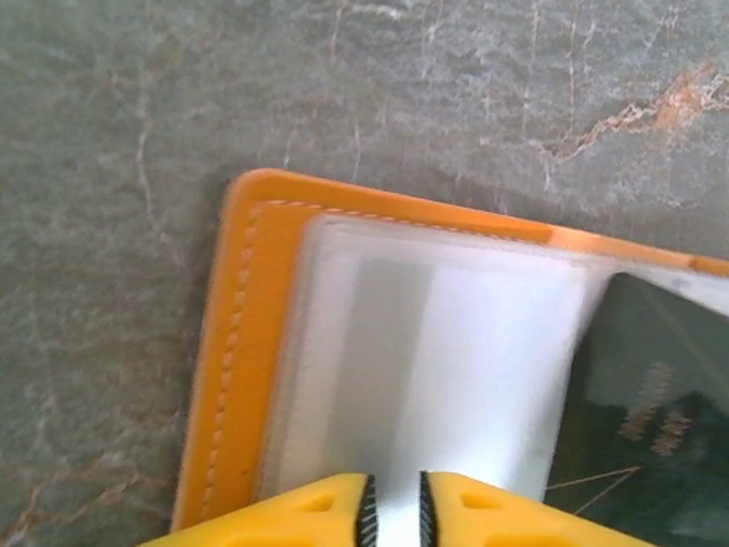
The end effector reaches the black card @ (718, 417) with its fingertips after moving 56 mm to the right, 8 mm up and 11 mm forward.
